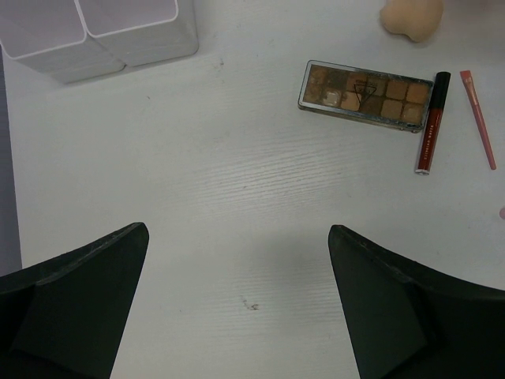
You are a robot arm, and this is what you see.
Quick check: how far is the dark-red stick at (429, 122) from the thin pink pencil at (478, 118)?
4.8 cm.
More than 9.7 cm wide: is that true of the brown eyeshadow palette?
No.
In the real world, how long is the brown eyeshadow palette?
12.7 cm.
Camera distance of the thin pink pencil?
30.4 cm.
